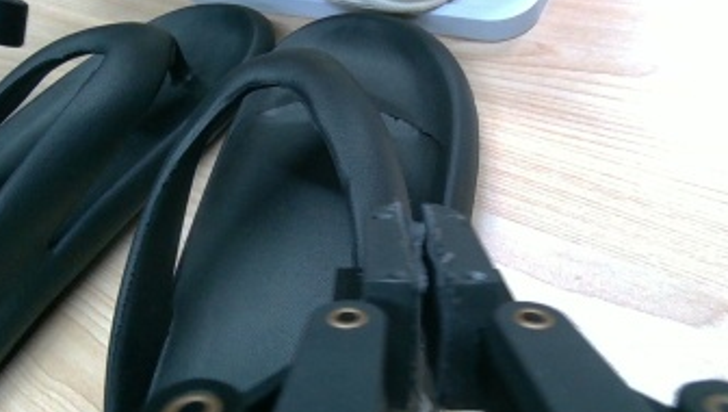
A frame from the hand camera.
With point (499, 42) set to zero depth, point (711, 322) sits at -88 mm.
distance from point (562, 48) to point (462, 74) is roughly 58 mm
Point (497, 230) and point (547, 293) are 30 mm apart.
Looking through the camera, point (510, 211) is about 185 mm away.
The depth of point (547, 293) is 164 mm.
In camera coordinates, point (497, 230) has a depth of 182 mm.
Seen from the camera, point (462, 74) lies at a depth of 204 mm.
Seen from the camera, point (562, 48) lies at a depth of 222 mm.
